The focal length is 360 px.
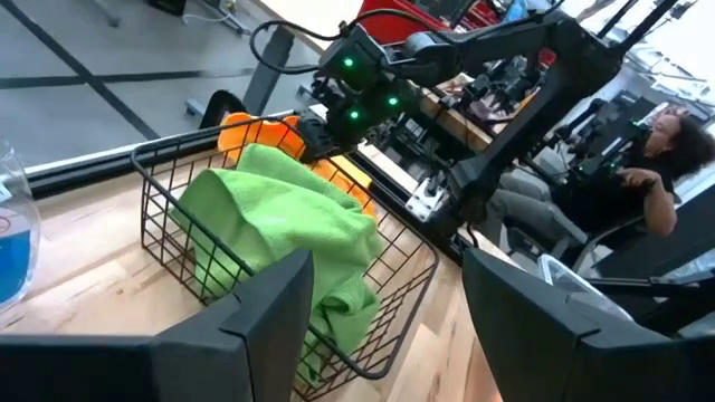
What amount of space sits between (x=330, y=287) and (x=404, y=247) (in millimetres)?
309

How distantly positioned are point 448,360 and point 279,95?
276.6 cm

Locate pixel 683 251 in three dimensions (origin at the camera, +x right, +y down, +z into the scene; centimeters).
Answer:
(249.7, 36.9, 276.5)

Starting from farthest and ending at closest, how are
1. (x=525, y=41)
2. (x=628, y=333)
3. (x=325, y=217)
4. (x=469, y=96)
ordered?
(x=469, y=96) > (x=525, y=41) > (x=325, y=217) > (x=628, y=333)

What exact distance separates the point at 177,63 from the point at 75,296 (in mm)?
2553

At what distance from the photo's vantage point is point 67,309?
0.308 m

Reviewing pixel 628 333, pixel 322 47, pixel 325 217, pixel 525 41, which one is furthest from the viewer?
pixel 322 47

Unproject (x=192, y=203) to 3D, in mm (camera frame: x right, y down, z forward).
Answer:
(-184, 0, 396)

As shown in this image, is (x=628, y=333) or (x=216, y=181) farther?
(x=216, y=181)

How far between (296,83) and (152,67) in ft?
4.242

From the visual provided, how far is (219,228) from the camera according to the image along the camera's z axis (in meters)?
0.385

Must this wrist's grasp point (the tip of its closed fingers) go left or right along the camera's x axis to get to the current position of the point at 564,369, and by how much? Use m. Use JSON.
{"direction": "right", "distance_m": 0.026}

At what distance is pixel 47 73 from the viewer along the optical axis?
5.718 feet

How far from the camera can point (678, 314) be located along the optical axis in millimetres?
574

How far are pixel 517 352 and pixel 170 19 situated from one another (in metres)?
3.506

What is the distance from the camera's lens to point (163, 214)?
427 mm

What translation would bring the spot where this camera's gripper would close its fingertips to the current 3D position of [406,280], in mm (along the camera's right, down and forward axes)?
(64, 104, 474)

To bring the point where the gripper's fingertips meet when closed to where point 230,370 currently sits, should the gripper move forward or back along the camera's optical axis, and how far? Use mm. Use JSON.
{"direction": "back", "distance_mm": 57}

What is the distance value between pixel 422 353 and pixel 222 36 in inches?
133.59

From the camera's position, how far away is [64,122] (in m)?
1.581

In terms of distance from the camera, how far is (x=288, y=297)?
79mm

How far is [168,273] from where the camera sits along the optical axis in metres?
0.379

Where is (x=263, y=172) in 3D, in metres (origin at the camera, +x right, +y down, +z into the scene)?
(-0.112, -0.037, 0.419)

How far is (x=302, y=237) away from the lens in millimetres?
348

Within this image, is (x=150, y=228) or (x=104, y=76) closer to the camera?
(x=150, y=228)

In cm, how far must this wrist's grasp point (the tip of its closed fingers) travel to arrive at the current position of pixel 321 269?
26.1

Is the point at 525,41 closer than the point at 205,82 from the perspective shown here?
Yes
